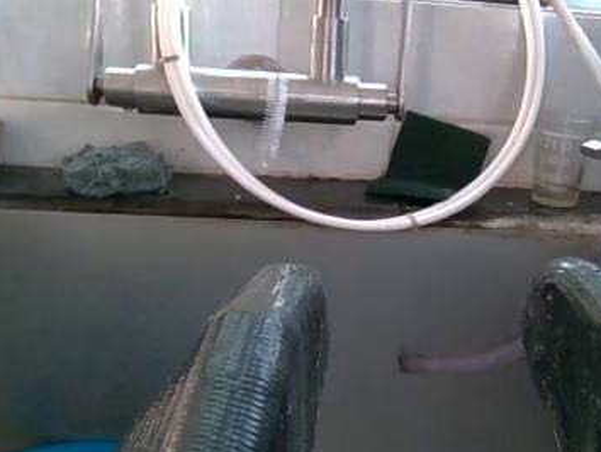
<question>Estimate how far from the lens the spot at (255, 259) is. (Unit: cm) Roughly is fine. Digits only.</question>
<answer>42</answer>
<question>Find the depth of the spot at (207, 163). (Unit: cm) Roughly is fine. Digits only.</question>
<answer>47</answer>
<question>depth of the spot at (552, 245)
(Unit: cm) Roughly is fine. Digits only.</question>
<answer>42</answer>
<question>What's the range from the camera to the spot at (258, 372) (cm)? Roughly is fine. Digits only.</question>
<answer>7</answer>
